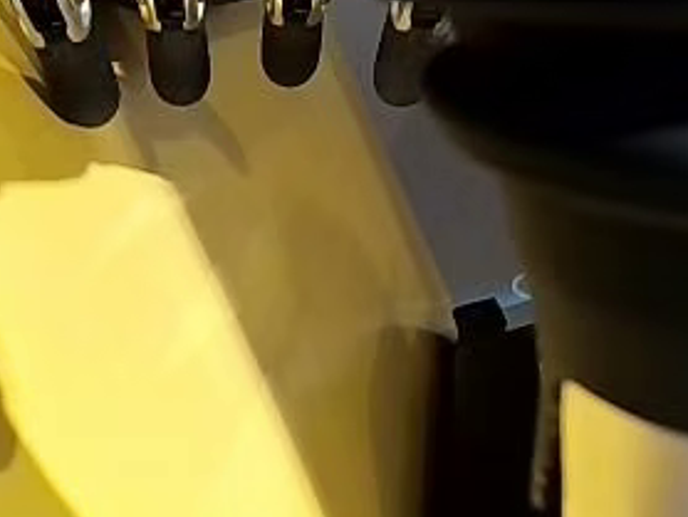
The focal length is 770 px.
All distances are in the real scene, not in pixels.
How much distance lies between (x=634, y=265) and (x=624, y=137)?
11 mm

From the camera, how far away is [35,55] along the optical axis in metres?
0.146

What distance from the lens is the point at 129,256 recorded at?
16.3cm

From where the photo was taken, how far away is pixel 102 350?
0.142 m

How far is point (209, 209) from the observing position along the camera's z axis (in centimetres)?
20.2

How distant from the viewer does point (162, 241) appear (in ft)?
0.582

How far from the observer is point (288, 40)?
17.6 centimetres

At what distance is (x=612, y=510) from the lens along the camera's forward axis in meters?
0.074

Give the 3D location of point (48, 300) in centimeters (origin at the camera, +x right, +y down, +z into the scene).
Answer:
(-5.3, 0.8, 13.4)

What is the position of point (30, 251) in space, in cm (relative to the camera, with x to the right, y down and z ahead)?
(-5.7, -0.1, 13.4)

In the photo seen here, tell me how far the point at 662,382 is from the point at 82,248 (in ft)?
0.372

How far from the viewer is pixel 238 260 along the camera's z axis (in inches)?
7.68

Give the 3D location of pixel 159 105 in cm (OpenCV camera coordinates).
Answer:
(-4.8, -4.0, 19.6)

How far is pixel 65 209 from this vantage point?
5.80 inches

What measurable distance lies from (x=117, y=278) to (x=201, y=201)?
5.0cm

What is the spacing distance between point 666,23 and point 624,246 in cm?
1.6

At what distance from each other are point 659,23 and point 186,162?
16.1cm
